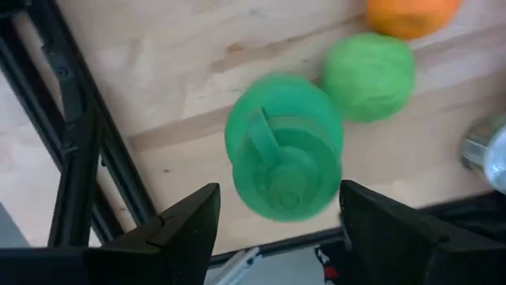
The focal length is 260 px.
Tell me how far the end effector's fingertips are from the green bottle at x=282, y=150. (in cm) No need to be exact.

About 2 cm.

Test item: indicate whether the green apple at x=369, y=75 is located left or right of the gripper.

Right.

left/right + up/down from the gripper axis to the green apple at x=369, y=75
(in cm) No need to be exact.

8 cm to the right, 4 cm up.

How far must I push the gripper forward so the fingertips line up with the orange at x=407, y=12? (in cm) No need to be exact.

About 11 cm.

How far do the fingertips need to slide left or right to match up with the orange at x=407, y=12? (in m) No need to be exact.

0.10 m to the right.

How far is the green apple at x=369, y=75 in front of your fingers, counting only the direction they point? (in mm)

About 112 mm.

